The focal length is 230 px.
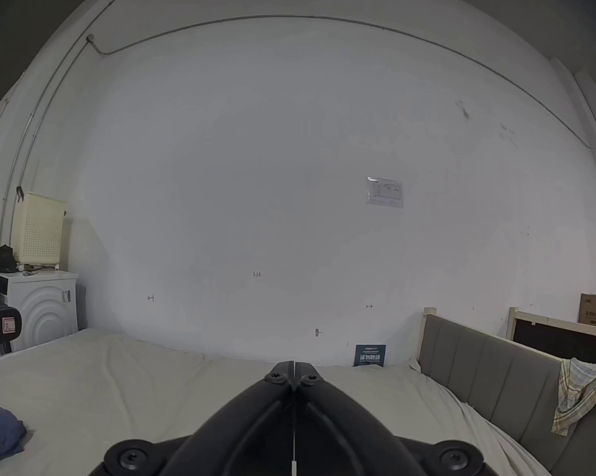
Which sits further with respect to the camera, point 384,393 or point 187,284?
point 187,284

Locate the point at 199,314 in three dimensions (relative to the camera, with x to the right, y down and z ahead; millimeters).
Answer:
(-544, 414, 1156)

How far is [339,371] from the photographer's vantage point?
102.2 centimetres

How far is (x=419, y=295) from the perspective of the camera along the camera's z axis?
1.19 m

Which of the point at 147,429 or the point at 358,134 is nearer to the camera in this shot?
the point at 147,429

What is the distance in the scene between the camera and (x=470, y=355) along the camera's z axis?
0.65 m

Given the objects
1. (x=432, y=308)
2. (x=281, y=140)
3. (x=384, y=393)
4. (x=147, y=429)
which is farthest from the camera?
(x=281, y=140)

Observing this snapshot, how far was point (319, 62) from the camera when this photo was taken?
4.512ft

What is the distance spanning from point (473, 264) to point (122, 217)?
2.27 metres

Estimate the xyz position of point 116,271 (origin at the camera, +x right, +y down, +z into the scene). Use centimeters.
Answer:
(-116.6, 17.8, 118.7)

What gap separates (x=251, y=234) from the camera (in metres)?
1.22

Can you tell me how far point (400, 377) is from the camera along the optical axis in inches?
35.72

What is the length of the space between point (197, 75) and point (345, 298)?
1.82 metres

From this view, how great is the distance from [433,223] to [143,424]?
162.7 centimetres

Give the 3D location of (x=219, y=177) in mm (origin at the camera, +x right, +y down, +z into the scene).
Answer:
(-441, -356, 1263)

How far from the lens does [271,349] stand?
44.66 inches

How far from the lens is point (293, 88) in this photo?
1.34 m

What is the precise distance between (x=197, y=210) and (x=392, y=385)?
4.402 feet

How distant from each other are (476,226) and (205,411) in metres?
1.75

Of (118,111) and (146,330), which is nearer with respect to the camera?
(146,330)

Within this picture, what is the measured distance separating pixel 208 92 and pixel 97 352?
1.69 metres

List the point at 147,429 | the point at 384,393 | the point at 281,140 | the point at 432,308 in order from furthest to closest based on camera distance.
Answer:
the point at 281,140
the point at 432,308
the point at 384,393
the point at 147,429

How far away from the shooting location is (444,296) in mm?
1185
